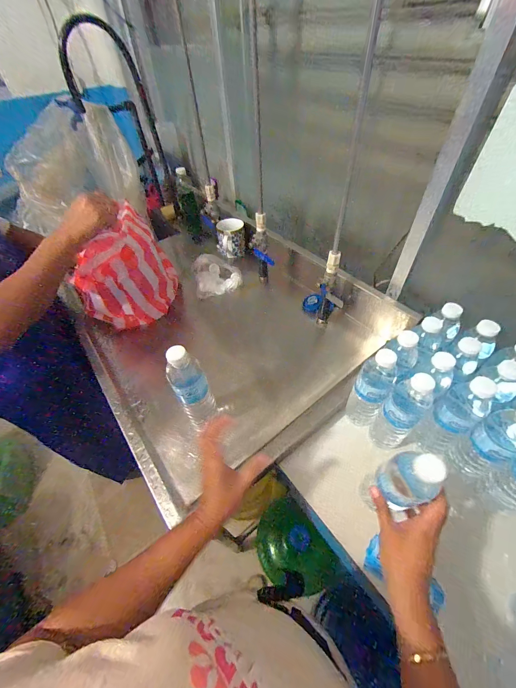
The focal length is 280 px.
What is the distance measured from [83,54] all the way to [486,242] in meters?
1.58

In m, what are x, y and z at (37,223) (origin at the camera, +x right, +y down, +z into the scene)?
(-0.810, -0.444, 1.014)

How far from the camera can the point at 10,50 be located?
1.00 metres

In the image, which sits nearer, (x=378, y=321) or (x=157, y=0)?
(x=378, y=321)

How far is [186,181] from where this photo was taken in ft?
3.19

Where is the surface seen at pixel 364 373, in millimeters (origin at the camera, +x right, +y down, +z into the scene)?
(187, 51, 488)

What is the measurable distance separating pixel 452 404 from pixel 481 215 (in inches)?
12.41

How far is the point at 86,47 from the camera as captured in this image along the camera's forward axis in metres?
1.09

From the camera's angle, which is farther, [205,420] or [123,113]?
[123,113]

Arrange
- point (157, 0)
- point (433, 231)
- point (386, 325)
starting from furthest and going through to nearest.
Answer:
point (157, 0) > point (386, 325) > point (433, 231)

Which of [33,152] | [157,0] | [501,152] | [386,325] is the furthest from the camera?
[157,0]

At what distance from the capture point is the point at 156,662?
0.19 meters

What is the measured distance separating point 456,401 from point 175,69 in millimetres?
1663

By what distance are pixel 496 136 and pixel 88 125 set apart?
108.0cm

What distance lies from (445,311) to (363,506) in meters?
0.39

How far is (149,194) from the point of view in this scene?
3.765 ft

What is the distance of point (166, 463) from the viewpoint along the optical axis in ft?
1.70

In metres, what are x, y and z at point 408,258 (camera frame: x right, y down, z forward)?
(0.311, -0.178, 0.573)

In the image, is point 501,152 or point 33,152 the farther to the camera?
point 33,152

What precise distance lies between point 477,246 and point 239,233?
636 mm

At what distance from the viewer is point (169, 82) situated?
1.24 meters

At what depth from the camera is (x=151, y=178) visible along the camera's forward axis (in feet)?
3.69

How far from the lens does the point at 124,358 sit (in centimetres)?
71.2
